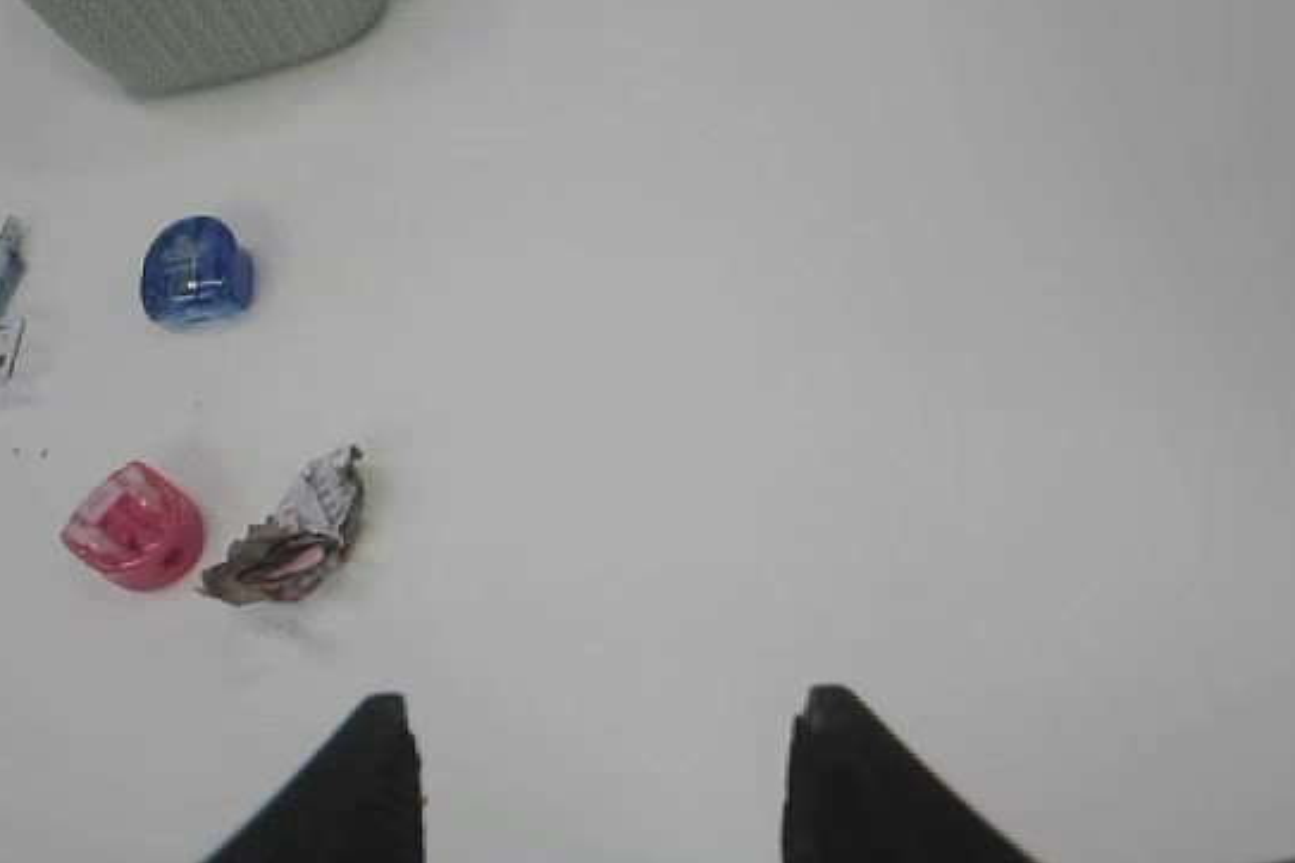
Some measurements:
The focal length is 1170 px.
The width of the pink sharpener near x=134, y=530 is 41 mm.
